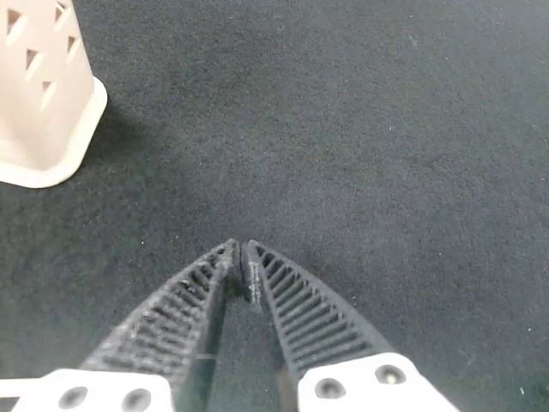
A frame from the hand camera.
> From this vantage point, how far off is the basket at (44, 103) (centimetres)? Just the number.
16.4
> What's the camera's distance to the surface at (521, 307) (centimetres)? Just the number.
19.3
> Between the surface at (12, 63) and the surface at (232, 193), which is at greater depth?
surface at (232, 193)
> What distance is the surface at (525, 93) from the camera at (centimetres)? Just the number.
26.5
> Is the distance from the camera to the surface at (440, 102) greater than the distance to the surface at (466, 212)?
yep
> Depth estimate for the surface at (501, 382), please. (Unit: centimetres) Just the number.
17.5
